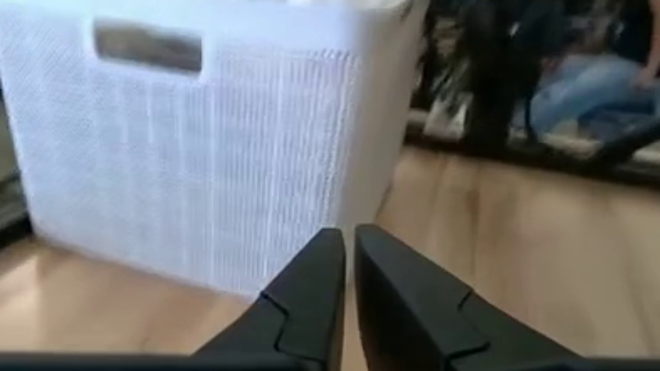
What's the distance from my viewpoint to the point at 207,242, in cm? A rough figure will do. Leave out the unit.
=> 40
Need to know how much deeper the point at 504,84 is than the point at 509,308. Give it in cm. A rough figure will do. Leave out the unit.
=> 26
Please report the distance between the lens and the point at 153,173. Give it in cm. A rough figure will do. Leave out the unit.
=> 39
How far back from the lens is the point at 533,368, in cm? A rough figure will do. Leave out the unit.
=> 5
